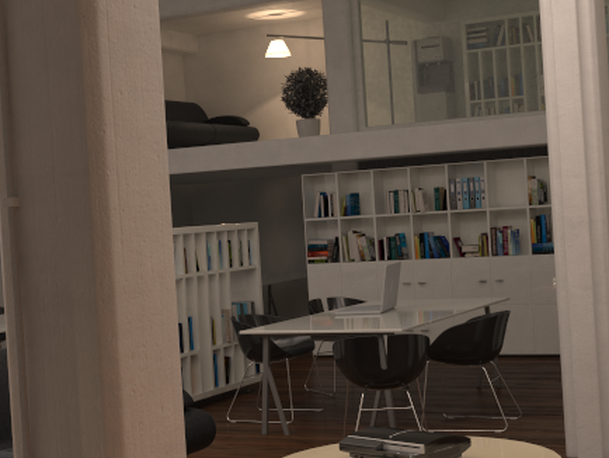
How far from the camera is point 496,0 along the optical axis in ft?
53.5

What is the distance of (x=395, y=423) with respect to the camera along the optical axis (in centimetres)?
1069

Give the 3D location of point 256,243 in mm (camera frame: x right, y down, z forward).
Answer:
(-554, 167, 14176)

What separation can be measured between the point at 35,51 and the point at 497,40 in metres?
13.2

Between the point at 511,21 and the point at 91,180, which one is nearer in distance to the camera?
the point at 91,180

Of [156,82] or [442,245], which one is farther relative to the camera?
[442,245]

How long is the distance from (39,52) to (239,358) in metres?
10.3

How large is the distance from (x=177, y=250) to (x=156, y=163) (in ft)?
29.4

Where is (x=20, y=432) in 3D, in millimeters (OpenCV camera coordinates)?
(-859, 613, 3747)

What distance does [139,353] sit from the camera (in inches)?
147

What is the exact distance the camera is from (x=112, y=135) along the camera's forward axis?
144 inches

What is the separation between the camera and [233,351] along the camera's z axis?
13.6 metres

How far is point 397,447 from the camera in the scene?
6.72 metres

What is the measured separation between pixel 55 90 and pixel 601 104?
643 cm

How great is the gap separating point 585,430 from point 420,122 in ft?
26.3

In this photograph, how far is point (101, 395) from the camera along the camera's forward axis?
11.8 ft

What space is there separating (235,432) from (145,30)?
317 inches

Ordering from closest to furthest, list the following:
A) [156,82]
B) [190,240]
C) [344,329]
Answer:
[156,82]
[344,329]
[190,240]

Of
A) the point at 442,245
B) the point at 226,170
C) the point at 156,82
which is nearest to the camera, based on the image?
the point at 156,82

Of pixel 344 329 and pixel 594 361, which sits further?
pixel 344 329

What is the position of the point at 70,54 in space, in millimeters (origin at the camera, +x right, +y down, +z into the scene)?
(-681, -509, 3610)

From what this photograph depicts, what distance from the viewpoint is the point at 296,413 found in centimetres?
1233

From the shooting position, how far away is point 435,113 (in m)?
16.7
